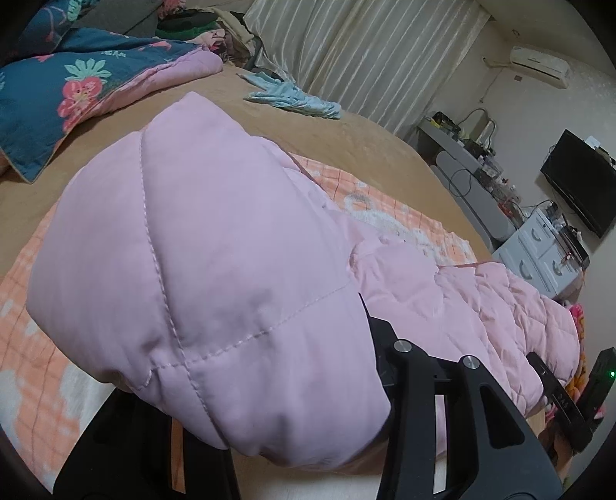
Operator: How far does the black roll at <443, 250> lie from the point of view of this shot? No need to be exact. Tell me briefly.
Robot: I don't see a black roll.
Operator: Estimate depth: the pink quilted puffer jacket at <216, 246>. No need to be exact. Tell me briefly.
Robot: Estimated at 2 in.
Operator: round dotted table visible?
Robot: No
Operator: Which lies at a shorter distance from the camera: the light blue garment or the surface at <422, 62>? Tell me briefly.
Robot: The nearer one is the light blue garment.
Operator: What's the range from the camera to the tan bed at <308, 135>? No need to be exact. Tell me briefly.
Robot: Maybe 28 in.
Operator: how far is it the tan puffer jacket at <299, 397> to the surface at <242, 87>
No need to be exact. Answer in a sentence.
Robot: I can't find the tan puffer jacket in this picture.
Operator: Depth comparison between the surface at <318, 80> and the surface at <216, 52>: which is farther? Tell me briefly.
Robot: The surface at <318, 80> is further away.
Operator: is the surface at <499, 179> closer than 28 in to the camera
Robot: No
